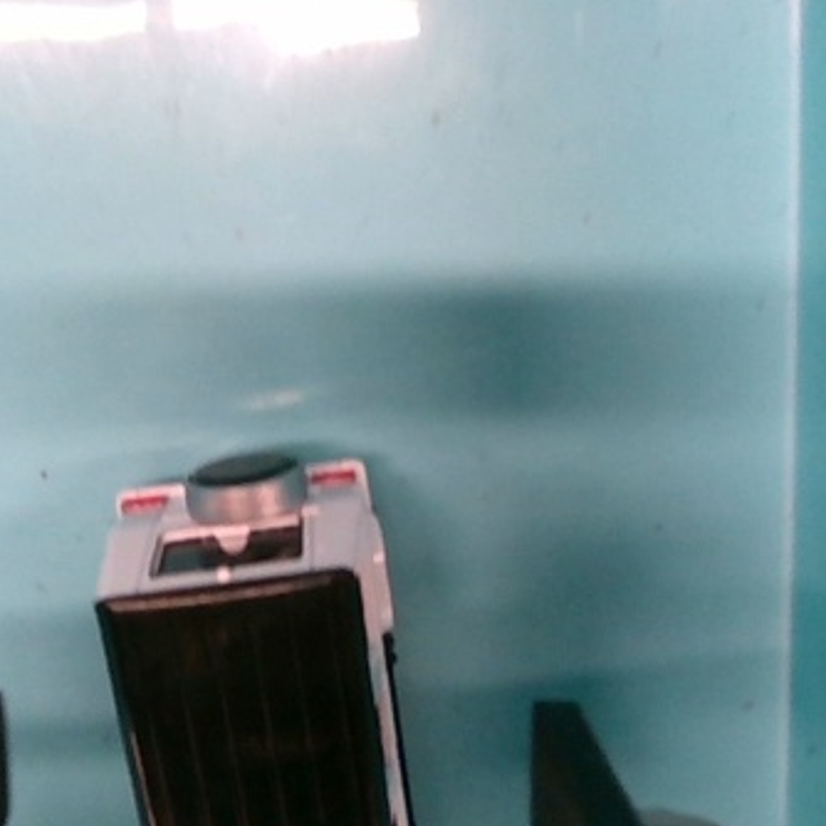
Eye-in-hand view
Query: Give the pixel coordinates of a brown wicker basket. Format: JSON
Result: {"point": null}
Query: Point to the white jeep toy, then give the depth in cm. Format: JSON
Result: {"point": [255, 750], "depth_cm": 15.9}
